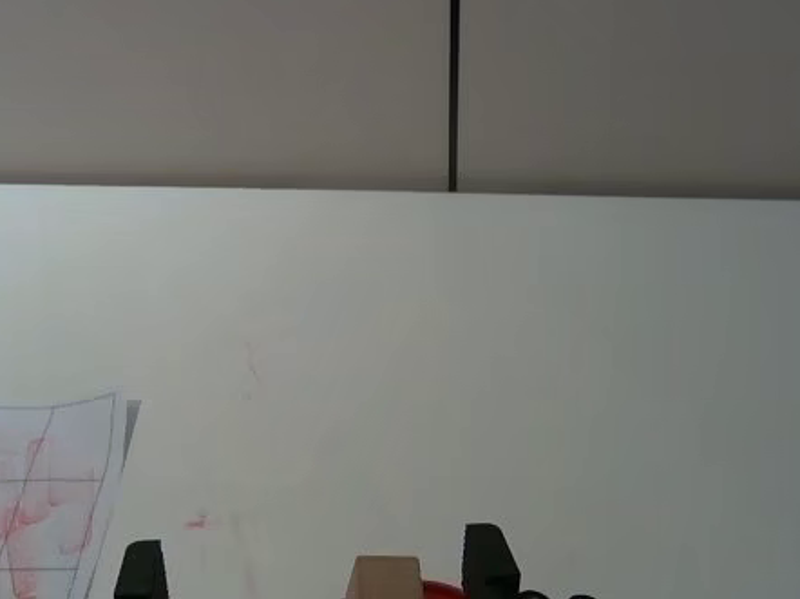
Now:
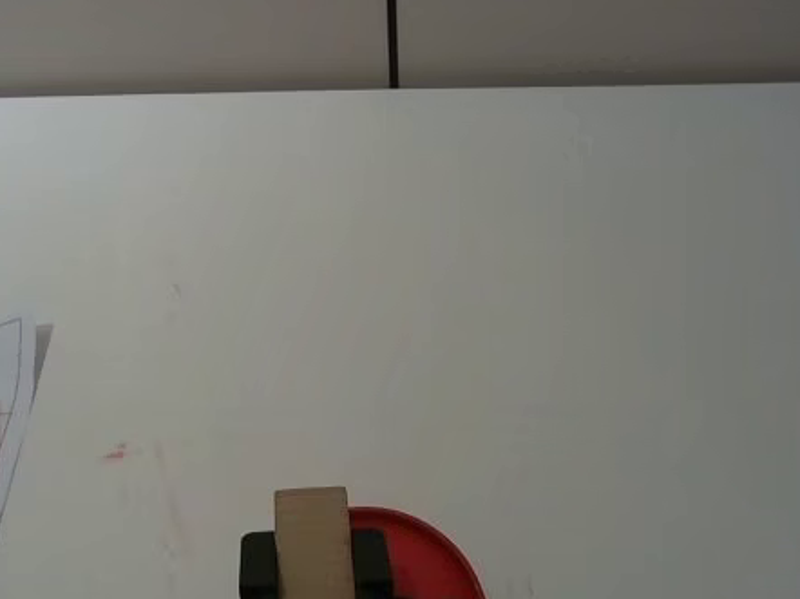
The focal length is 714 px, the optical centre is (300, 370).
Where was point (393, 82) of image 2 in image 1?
[451, 185]
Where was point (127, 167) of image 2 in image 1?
[209, 256]
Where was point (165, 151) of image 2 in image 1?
[243, 243]
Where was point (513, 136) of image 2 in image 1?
[562, 242]
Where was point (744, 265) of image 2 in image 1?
[778, 373]
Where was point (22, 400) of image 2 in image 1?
[113, 468]
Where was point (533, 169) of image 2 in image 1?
[580, 274]
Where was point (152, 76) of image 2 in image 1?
[231, 172]
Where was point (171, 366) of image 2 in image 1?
[247, 443]
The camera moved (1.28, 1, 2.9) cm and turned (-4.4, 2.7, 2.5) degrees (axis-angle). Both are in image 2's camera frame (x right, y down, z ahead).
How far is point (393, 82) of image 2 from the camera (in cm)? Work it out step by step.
Same point in image 1: (451, 185)
Lens distortion: small
With the camera's turn undone = (451, 185) rotated by (4.4, -2.7, -2.5) degrees = (410, 121)
Disparity in y = 121 − 82 = 39 px
Pixels from centre = 121 − 370 = -249 px
Depth = (focal length × move down − pixels from centre × move ahead) ÷ disparity = (714 × 1 − (-249) × 2.9) ÷ 39 = (714 − (-722.1)) ÷ 39 = 1436.1 ÷ 39 = 36.8 cm
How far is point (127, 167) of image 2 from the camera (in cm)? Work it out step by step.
Same point in image 1: (209, 256)
Lens distortion: small
With the camera's turn undone = (209, 256) rotated by (4.4, -2.7, -2.5) degrees = (167, 203)
Disparity in x = 167 − 127 = 40 px
Pixels from centre = 167 − 300 = -133 px
Depth = (focal length × move right − pixels from centre × move ahead) ÷ disparity = (714 × 1.28 − (-133) × 2.9) ÷ 40 = (913.92 − (-385.7)) ÷ 40 = 1299.62 ÷ 40 = 32.5 cm
